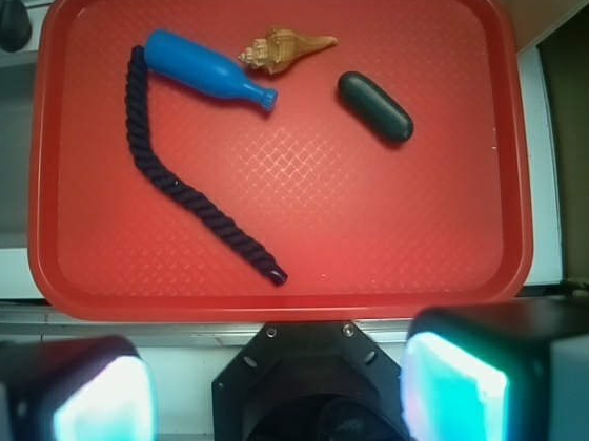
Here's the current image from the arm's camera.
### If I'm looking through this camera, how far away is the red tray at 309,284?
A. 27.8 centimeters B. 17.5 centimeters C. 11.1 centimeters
A. 27.8 centimeters

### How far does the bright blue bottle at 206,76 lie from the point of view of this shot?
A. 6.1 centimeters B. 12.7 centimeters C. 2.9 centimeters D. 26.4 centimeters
D. 26.4 centimeters

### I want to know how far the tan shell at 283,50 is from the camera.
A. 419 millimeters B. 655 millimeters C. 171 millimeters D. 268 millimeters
D. 268 millimeters

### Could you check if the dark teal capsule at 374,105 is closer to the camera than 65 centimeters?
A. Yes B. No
A. Yes

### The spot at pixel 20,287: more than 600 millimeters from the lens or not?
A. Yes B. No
B. No

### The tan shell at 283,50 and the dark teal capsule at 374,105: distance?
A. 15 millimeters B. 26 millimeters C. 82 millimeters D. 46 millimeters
C. 82 millimeters

